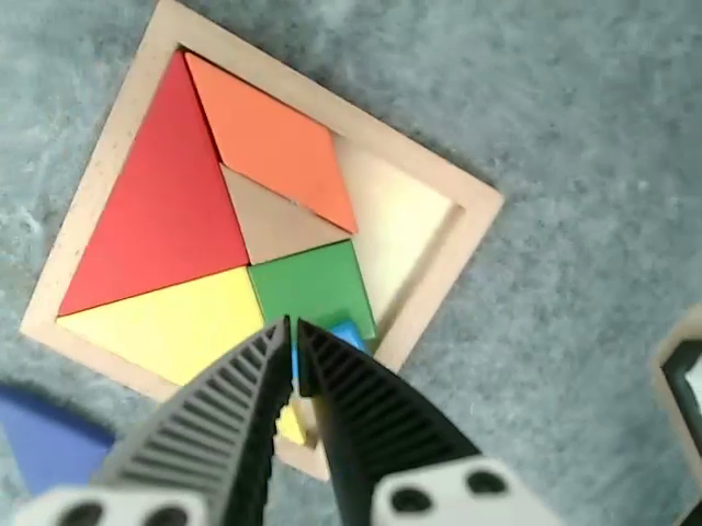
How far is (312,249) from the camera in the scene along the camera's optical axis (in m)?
0.161

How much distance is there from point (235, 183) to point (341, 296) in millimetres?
50

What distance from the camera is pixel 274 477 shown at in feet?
0.613

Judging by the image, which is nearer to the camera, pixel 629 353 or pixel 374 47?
pixel 374 47

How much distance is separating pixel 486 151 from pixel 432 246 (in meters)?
0.035

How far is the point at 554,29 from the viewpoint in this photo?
5.92 inches

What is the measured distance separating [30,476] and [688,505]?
24.8 centimetres

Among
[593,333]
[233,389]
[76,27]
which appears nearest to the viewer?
[233,389]

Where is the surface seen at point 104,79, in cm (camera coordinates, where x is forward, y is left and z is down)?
(15.5, 7.6, -5.8)

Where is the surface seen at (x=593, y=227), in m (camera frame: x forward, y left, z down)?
(0.165, -0.081, -0.013)

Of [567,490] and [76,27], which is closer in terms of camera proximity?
[76,27]

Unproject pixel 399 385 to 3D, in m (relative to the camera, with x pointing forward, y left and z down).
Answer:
(0.101, -0.010, 0.024)

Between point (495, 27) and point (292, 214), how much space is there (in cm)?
8.4

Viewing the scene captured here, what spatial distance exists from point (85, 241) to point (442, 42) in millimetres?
129

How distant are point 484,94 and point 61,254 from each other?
0.145 meters

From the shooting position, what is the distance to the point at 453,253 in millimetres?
160

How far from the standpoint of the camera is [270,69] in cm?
14.8

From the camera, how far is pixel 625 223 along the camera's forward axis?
0.164 meters

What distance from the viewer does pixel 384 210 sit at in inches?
6.42

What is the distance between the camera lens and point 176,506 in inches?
2.73

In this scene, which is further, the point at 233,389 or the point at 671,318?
the point at 671,318

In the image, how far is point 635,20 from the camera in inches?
5.88

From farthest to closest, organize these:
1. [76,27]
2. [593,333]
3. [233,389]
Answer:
[593,333]
[76,27]
[233,389]
